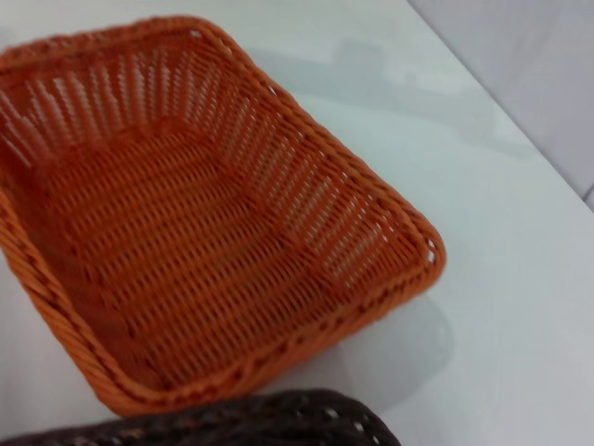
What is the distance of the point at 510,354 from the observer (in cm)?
38.7

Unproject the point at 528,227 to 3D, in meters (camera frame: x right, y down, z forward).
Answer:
(0.188, 0.002, 0.474)

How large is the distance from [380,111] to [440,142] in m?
0.066

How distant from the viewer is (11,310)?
0.355 metres

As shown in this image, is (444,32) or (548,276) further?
(444,32)

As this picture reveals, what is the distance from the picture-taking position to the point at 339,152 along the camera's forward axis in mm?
376

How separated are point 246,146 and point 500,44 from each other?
11.93 inches

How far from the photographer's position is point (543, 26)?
51.7 centimetres

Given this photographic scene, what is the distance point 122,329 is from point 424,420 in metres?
0.191

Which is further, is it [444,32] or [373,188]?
[444,32]

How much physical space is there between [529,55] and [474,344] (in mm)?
300

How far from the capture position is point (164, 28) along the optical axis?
16.89 inches

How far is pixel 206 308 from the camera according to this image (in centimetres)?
35.7

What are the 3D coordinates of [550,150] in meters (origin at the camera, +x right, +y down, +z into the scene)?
(0.232, -0.069, 0.532)

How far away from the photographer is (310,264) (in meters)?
0.393

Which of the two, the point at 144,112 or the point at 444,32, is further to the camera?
the point at 444,32

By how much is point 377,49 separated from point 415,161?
182 millimetres

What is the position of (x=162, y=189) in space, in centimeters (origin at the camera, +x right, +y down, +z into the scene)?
(-10.5, -2.6, 42.0)

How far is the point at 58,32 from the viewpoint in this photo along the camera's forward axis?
1.834ft

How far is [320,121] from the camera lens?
52.9cm

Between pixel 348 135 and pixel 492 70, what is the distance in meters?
0.184
